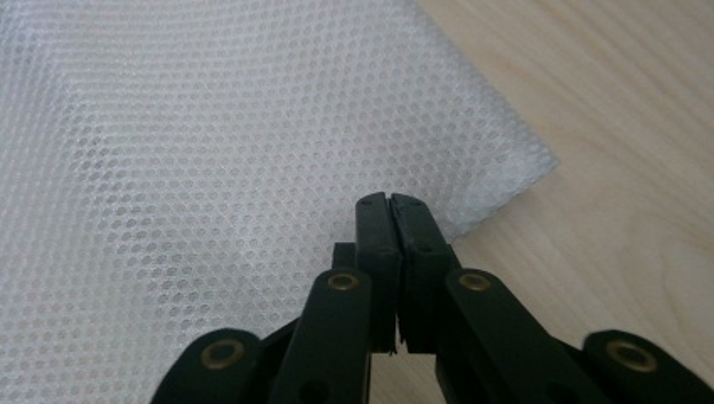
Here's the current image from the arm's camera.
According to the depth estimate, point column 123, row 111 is four inches from the camera.
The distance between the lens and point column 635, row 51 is five inches.
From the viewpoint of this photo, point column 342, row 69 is four inches away.
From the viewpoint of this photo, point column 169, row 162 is four inches away.
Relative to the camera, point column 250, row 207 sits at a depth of four inches.
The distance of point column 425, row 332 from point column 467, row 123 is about two inches.
